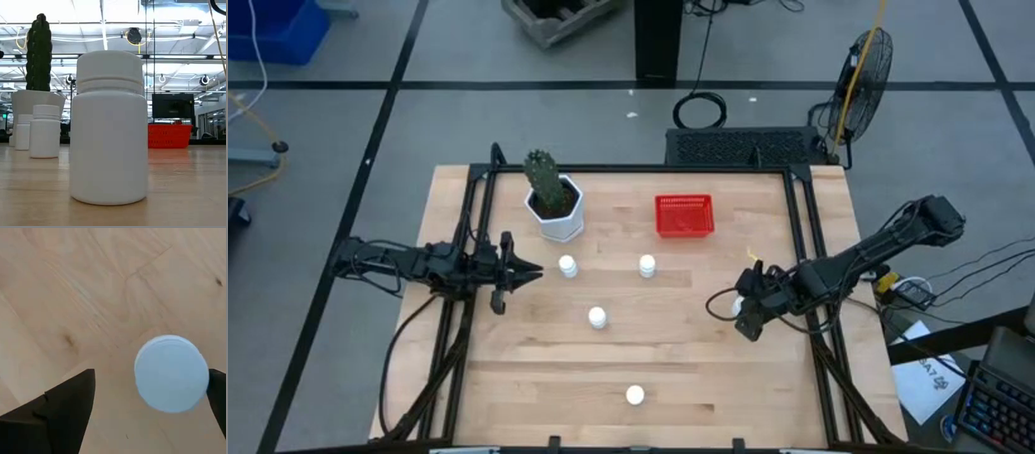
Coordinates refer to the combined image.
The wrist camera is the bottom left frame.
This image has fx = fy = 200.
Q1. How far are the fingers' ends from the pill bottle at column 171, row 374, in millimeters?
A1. 16 millimeters.

